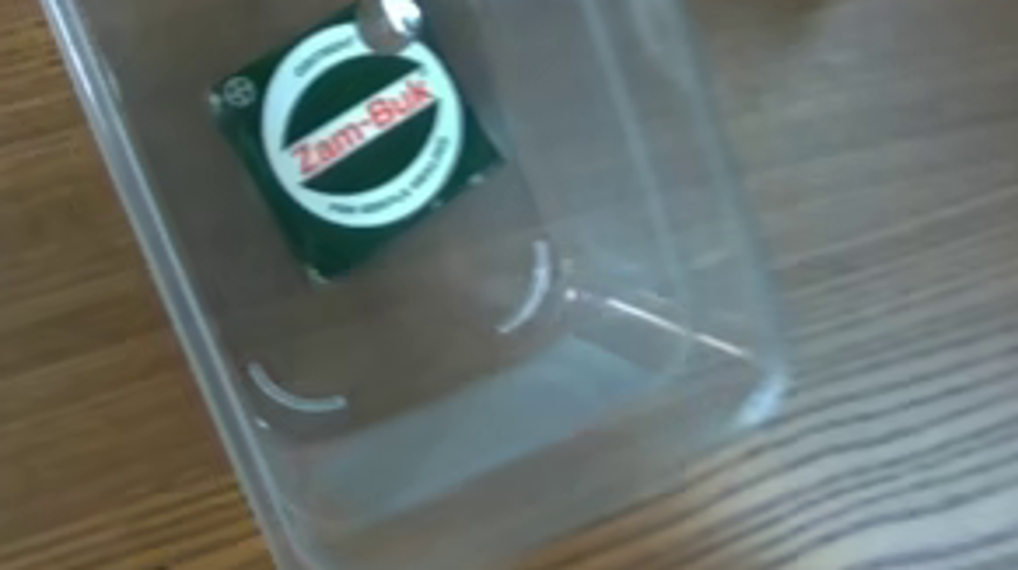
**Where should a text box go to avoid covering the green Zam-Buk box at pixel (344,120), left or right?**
Right.

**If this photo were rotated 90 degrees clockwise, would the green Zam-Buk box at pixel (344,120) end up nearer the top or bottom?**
Top.

